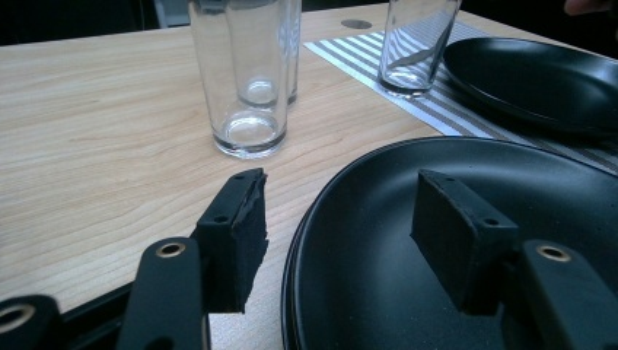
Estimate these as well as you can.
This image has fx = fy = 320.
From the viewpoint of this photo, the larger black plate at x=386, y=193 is 18.7 cm away.
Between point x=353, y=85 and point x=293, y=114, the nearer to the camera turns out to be point x=293, y=114.
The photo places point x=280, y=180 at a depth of 22.2 cm.
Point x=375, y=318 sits 14.3 cm from the camera.
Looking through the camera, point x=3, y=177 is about 20.9 cm away.
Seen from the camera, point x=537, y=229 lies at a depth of 17.9 cm.
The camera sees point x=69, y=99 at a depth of 28.5 cm.
